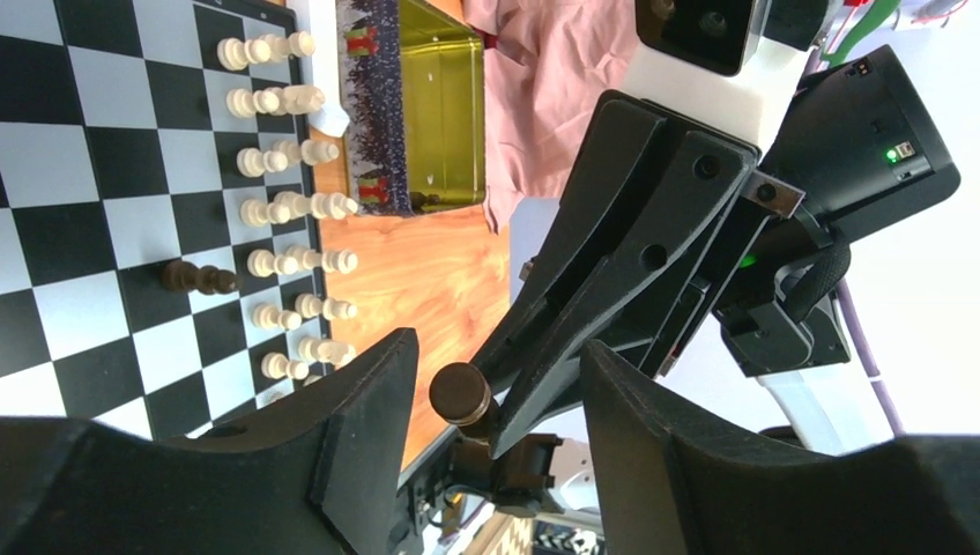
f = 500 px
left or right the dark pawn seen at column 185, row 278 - left
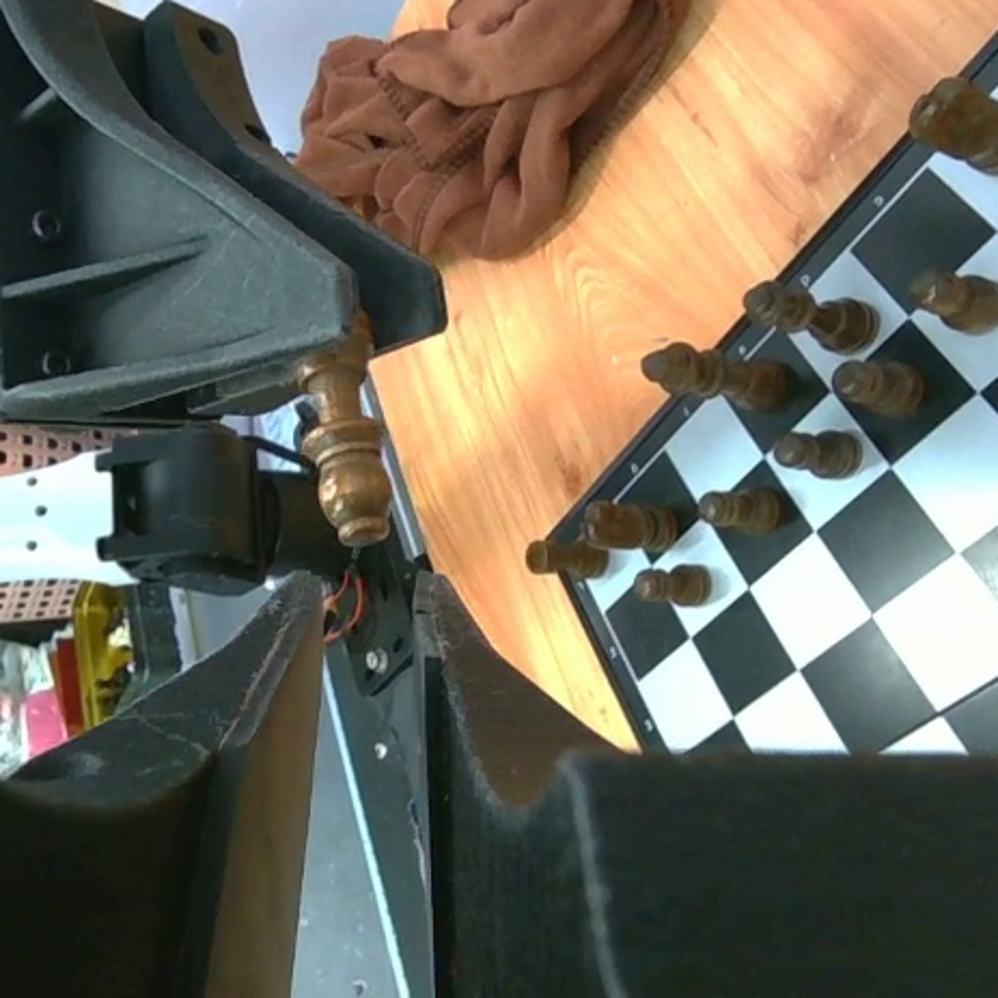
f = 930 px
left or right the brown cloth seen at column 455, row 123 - right
